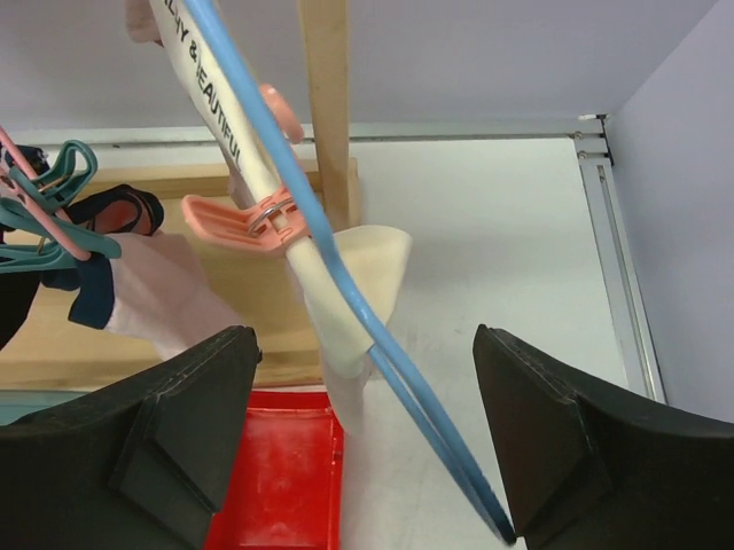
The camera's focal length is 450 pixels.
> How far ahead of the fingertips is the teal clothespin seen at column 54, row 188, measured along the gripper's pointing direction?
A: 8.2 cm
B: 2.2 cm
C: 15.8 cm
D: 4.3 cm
A
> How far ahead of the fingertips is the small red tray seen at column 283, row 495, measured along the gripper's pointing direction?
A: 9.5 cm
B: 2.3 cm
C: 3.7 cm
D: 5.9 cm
C
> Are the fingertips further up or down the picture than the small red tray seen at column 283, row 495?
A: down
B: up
B
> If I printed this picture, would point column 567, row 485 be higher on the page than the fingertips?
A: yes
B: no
B
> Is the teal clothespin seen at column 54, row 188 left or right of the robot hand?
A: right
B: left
B
